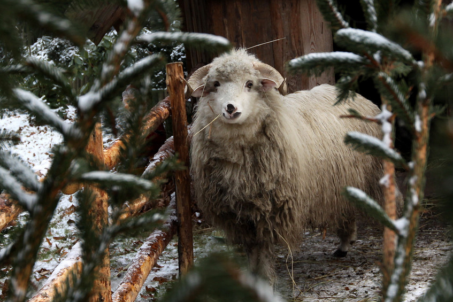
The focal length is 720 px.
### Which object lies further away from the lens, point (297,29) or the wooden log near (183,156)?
Point (297,29).

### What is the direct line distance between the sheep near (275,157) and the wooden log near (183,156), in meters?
0.41 m.

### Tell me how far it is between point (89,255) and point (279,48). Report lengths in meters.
2.40 m.

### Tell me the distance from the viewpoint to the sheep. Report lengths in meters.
2.72 m.

